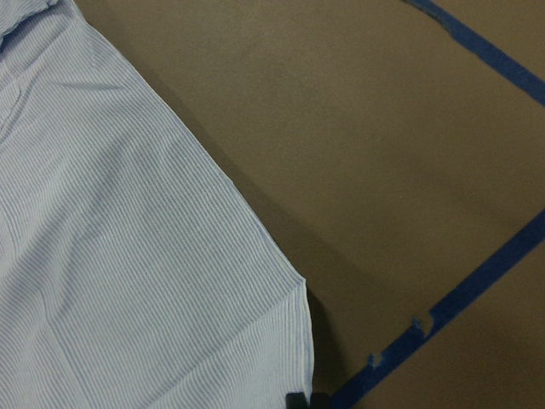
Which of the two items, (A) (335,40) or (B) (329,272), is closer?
(B) (329,272)

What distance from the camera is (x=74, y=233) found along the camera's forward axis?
10.36 inches

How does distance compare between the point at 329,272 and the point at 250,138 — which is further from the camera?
the point at 250,138

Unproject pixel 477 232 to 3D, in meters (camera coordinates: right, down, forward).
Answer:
(0.102, 0.015, 0.198)

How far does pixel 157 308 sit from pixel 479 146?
0.668ft

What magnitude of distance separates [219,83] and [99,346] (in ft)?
0.603

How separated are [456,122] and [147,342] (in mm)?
216

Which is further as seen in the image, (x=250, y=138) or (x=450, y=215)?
(x=250, y=138)

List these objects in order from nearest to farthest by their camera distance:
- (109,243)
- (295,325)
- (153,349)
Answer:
1. (295,325)
2. (153,349)
3. (109,243)

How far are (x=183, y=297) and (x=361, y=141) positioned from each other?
13.9 cm

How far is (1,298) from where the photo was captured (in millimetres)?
268

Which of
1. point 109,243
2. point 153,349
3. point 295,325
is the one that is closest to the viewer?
point 295,325

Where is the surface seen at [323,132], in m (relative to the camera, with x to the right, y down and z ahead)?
(0.029, -0.042, 0.233)

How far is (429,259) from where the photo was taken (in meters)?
0.202

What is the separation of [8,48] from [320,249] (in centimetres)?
30.7

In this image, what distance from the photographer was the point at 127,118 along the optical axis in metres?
0.275

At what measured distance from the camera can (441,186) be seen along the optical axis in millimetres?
207

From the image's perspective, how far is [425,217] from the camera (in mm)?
206

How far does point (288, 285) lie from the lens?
0.719 feet

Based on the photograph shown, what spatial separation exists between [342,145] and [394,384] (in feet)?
0.424

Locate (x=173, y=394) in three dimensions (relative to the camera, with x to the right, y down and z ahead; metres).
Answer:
(-0.056, 0.107, 0.222)

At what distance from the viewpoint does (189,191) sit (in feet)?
0.817

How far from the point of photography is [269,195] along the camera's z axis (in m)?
0.235
